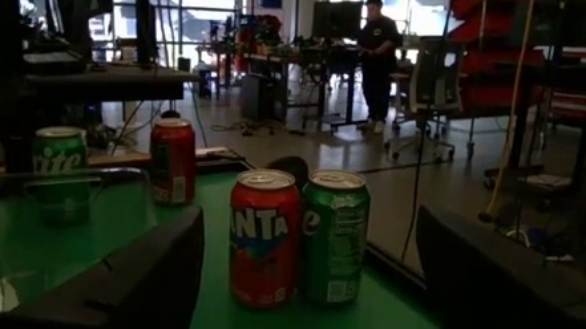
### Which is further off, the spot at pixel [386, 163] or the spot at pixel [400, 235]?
spot at pixel [386, 163]

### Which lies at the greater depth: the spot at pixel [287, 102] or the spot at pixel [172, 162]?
spot at pixel [287, 102]

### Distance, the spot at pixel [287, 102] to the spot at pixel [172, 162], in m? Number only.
4.39

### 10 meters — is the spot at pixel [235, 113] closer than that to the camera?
Yes

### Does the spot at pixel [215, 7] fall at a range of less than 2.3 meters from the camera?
No

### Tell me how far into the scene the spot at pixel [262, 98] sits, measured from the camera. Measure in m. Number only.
4.87

